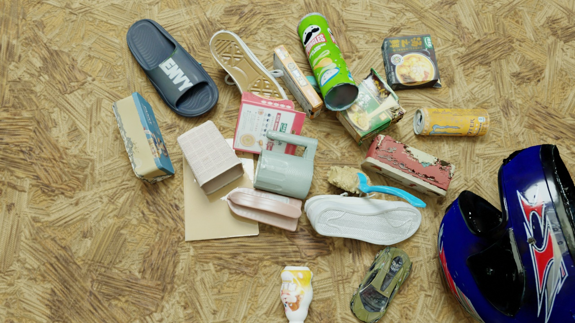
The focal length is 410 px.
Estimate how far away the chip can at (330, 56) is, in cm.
84.7
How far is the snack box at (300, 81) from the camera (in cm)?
87.4
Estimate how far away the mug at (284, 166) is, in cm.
81.0
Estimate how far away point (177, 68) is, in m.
0.81
